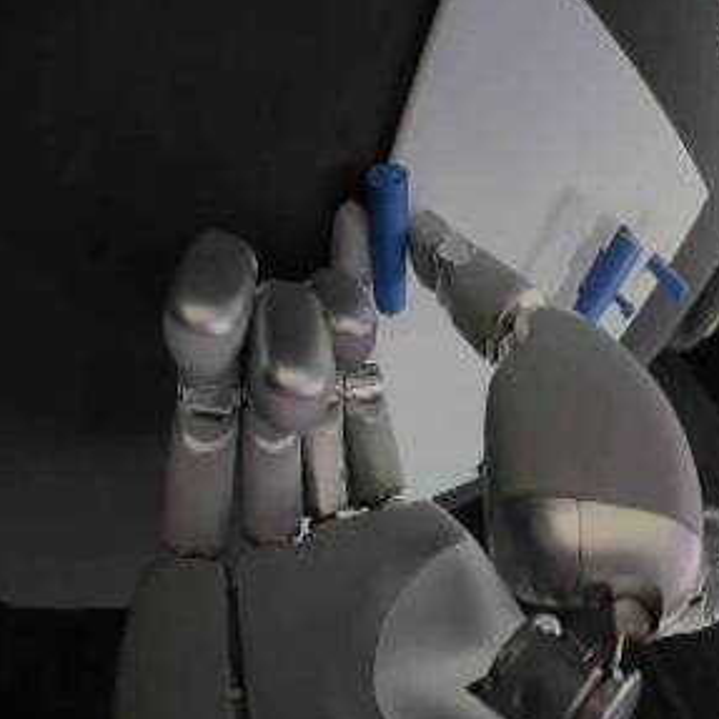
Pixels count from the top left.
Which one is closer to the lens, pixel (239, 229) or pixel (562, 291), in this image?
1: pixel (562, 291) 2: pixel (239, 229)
2
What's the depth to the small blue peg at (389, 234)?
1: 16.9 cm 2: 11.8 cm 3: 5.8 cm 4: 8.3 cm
2
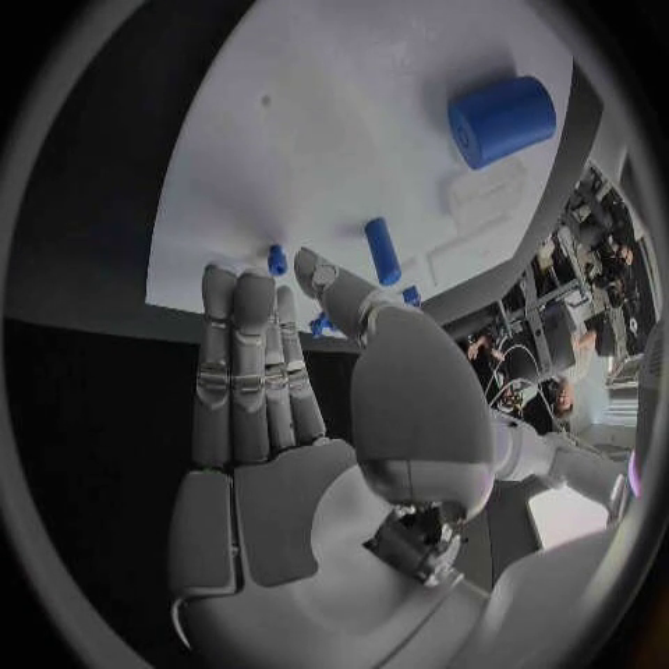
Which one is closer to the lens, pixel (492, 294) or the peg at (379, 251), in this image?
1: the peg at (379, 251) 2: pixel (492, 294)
1
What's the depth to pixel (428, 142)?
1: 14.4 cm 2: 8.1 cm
2
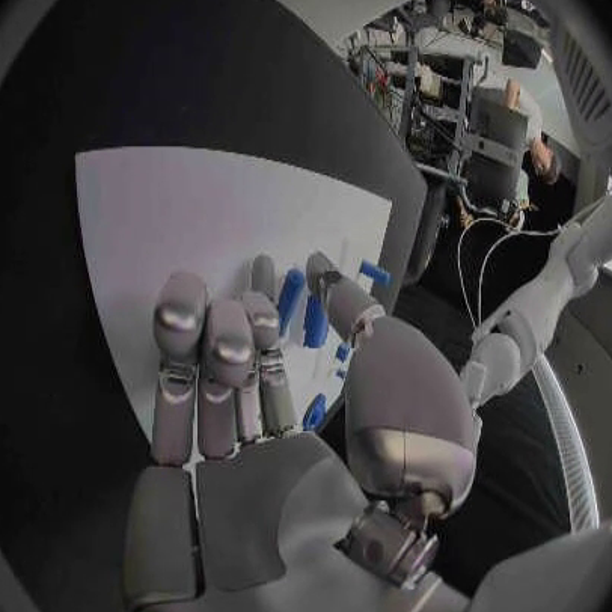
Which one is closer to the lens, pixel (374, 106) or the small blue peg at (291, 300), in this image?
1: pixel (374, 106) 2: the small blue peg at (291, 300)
2
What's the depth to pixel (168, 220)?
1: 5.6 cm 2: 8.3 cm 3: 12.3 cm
2
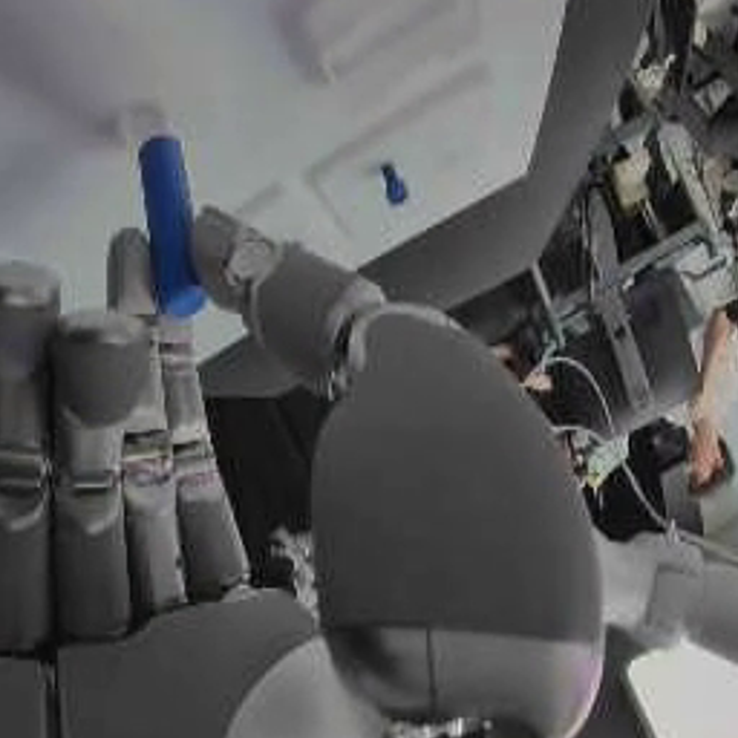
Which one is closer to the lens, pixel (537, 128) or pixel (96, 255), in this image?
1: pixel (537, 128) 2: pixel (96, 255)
2
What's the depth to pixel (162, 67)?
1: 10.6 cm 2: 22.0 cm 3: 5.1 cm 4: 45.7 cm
1
